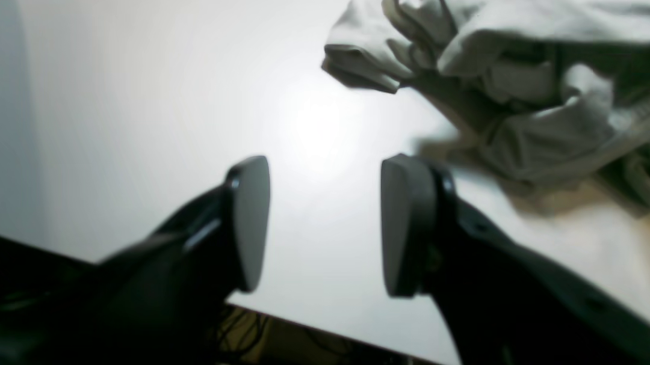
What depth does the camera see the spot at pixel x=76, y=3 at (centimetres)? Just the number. 28
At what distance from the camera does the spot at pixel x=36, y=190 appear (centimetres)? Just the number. 21
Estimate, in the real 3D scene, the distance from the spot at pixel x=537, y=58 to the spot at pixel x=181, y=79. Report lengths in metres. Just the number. 0.25
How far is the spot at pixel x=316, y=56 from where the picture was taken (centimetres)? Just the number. 27
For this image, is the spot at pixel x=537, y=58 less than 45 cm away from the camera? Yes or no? Yes
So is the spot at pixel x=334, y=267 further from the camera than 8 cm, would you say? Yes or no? Yes
